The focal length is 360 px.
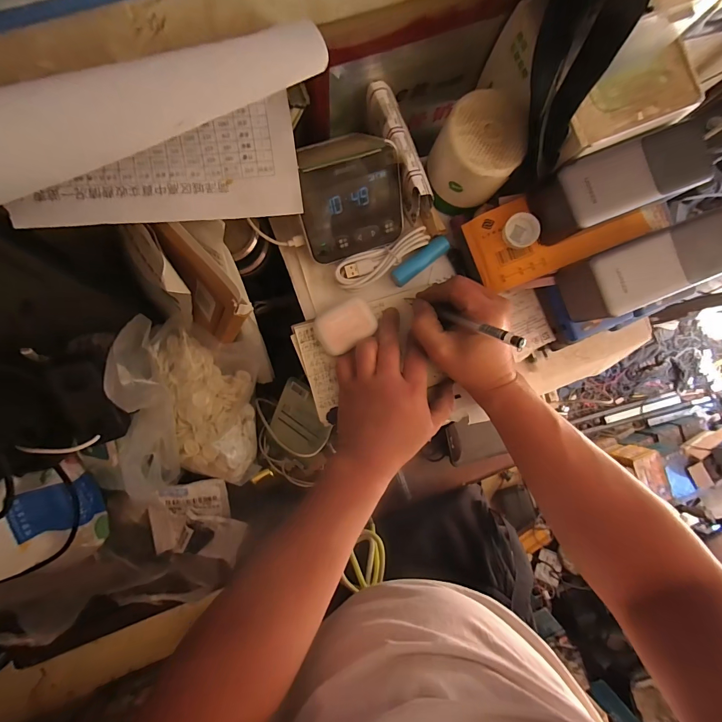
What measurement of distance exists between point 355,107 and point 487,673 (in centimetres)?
49.5

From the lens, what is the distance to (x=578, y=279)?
31.0 cm

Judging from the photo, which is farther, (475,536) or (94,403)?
(475,536)

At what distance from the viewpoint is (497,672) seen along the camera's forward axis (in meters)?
0.264

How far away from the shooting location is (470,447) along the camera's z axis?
560mm

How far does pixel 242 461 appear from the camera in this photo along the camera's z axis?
0.468 meters

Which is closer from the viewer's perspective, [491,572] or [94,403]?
[94,403]

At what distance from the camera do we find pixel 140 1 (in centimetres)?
20.3

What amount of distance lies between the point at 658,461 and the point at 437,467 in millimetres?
1011

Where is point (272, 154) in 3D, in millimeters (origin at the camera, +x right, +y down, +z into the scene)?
(-70, -163, 281)

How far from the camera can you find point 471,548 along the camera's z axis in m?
0.469

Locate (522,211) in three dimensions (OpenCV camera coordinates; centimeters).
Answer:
(14.9, -13.7, 32.8)

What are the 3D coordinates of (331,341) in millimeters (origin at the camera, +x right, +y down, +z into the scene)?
(-28, -19, 340)

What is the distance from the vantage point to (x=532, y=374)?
1.260ft

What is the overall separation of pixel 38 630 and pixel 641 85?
0.943 m

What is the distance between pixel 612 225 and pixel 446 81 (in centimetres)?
20.9

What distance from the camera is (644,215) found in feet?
1.138

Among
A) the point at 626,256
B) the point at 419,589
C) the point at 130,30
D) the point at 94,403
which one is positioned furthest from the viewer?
the point at 94,403

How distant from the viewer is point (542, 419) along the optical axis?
1.031 feet

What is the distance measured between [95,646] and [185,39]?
1679 mm

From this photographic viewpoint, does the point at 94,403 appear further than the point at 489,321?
Yes

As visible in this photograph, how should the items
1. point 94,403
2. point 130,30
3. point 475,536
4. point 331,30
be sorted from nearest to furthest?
point 130,30 → point 331,30 → point 94,403 → point 475,536

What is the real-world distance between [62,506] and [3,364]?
0.173 meters
